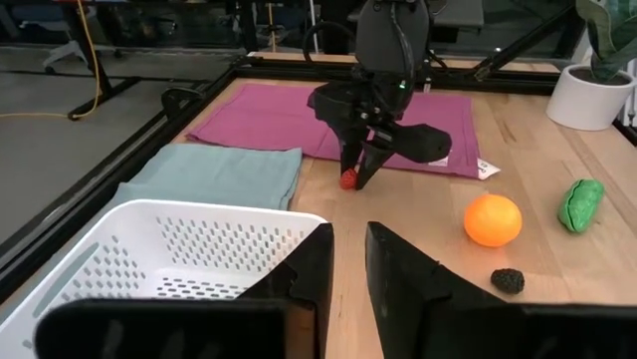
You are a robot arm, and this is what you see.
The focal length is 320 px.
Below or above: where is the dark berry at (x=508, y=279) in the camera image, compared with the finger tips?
Below
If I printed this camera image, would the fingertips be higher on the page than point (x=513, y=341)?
Yes
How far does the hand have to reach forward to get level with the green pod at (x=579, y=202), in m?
Around 0.231 m
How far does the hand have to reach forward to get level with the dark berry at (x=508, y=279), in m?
Around 0.149 m
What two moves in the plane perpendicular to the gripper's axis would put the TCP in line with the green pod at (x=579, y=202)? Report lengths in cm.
Right: 27.7 cm / down: 8.7 cm
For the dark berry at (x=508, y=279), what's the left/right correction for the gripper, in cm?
Right: 16.0 cm
